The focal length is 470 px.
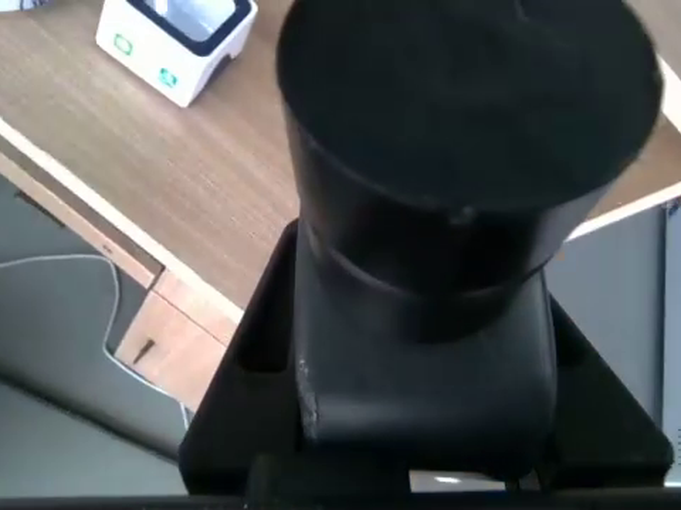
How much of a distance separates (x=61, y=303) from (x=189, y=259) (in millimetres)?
711

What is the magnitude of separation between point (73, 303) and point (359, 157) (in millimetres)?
1079

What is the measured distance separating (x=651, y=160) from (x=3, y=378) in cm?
111.3

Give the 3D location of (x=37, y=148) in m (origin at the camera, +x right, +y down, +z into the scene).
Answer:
(-0.245, -0.087, 0.372)

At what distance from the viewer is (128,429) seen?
94.4cm

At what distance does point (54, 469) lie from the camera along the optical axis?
0.868 m

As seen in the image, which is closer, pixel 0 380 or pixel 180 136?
pixel 180 136

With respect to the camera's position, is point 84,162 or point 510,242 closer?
point 510,242

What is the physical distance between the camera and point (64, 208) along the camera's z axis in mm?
478

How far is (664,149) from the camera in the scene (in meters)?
0.524

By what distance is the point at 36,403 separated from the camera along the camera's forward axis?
34.75 inches

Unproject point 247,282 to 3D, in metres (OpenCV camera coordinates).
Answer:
(-0.085, 0.025, 0.424)

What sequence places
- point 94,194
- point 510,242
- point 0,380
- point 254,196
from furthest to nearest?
1. point 0,380
2. point 254,196
3. point 94,194
4. point 510,242

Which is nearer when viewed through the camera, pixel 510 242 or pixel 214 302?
pixel 510 242

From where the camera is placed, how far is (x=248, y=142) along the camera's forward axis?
474mm

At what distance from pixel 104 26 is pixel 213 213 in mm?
189

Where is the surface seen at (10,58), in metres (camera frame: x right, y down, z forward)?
(-0.274, -0.164, 0.382)

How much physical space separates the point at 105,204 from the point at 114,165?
37 millimetres

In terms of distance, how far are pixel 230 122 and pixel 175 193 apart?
0.339 feet

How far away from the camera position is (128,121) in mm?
417

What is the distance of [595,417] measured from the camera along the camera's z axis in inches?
2.93

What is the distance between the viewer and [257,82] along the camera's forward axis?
0.505 meters

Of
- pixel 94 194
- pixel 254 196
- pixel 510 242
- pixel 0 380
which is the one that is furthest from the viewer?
pixel 0 380
